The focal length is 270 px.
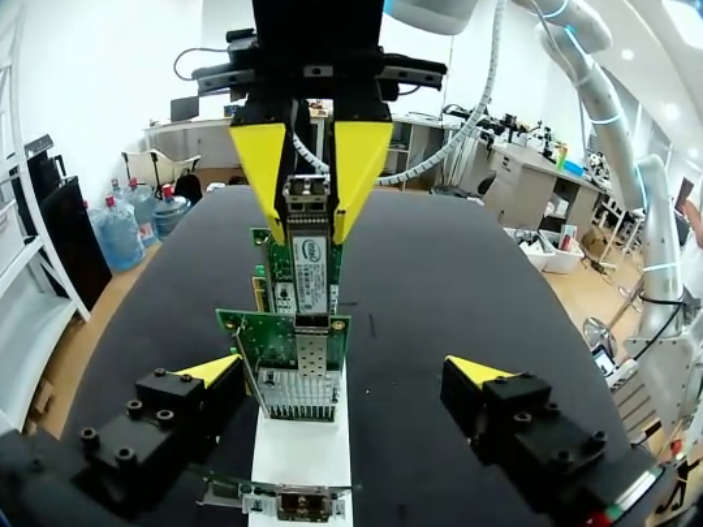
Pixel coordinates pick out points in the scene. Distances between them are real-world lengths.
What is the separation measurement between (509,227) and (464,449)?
1983 mm

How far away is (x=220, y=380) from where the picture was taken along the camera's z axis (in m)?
0.083

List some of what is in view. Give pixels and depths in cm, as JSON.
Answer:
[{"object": "module", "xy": [305, 198], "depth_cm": 10.3}]

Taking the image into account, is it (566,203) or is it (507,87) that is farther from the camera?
(507,87)

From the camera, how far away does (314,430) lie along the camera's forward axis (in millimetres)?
204

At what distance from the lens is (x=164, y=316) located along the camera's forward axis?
0.929ft

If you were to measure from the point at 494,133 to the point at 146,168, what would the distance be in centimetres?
260.8

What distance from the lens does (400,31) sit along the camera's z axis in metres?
2.015

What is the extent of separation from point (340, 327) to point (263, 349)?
45 mm

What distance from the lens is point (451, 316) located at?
1.107ft

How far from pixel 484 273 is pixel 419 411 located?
273 mm

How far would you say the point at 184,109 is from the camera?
1919 millimetres

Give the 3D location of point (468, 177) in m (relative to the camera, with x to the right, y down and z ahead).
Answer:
(1.028, -0.749, 2.171)

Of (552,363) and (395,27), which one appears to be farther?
(395,27)

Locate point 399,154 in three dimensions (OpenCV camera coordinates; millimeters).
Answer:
(487, -1105, 2594)

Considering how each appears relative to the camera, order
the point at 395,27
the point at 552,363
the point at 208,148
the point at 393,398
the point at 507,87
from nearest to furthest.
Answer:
the point at 393,398
the point at 552,363
the point at 395,27
the point at 507,87
the point at 208,148

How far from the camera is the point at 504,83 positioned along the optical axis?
2.166 metres

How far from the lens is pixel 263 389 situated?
0.160 metres
